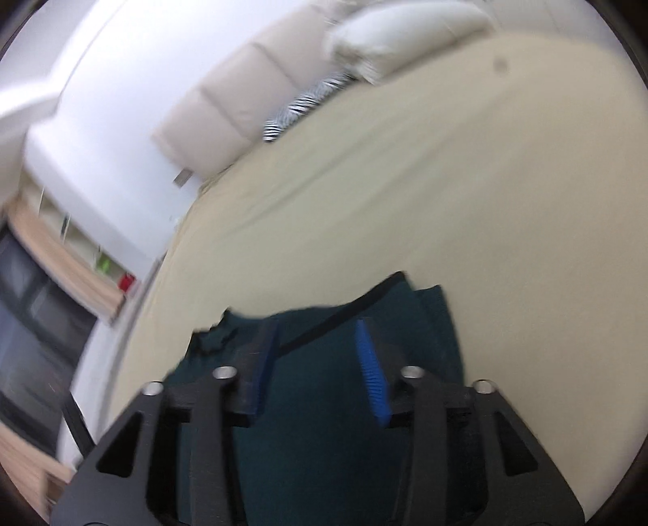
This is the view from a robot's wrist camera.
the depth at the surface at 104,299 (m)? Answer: 1.872 m
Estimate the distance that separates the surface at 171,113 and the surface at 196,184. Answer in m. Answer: 0.661 m
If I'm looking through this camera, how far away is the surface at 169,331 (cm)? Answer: 43.4 cm
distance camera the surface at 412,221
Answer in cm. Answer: 22.3 cm
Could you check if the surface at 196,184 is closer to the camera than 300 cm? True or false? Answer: true
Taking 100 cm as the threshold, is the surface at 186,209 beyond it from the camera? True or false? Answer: true
